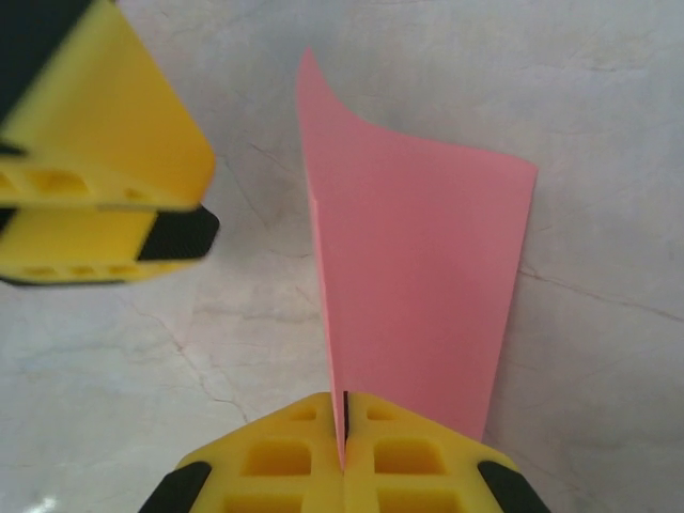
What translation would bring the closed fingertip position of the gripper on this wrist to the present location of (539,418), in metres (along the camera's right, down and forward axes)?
(0.055, 0.010, 0.024)

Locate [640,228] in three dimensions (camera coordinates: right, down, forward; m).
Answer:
(0.090, -0.009, 0.123)

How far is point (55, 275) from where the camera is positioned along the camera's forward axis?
13.1 centimetres

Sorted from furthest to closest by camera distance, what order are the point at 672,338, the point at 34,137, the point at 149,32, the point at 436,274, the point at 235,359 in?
the point at 149,32
the point at 235,359
the point at 436,274
the point at 672,338
the point at 34,137

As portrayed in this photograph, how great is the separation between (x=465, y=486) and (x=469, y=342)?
7.8 centimetres

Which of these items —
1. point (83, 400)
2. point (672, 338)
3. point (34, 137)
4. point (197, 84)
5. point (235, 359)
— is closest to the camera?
point (34, 137)

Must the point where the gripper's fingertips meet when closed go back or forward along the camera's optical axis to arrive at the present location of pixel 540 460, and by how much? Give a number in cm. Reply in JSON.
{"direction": "forward", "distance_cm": 2.0}

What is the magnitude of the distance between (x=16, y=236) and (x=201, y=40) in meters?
0.219

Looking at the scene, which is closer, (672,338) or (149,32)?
(672,338)

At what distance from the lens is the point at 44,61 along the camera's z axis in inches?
2.87

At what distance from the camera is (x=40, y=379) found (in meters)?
0.225

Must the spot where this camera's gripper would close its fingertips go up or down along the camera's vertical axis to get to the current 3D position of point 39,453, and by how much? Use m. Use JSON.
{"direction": "down", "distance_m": 0.060}

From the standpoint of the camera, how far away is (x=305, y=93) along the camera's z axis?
21.5cm

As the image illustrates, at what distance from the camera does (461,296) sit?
13.7 cm

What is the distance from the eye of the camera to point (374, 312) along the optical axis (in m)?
0.147

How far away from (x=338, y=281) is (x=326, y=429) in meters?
0.088

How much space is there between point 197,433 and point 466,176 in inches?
5.66

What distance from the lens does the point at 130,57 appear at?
0.269 ft

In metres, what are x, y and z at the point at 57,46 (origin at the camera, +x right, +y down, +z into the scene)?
(-0.050, -0.038, 0.074)

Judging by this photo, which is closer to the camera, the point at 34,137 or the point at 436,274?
the point at 34,137

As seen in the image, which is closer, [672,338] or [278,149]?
[672,338]

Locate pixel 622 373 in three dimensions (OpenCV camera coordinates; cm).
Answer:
(7.7, 3.1, 11.2)

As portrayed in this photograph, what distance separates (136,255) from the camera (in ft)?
0.418

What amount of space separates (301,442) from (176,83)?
0.905 ft

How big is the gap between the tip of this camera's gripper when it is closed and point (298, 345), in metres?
0.070

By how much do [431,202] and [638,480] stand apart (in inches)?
3.93

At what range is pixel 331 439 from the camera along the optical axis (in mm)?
70
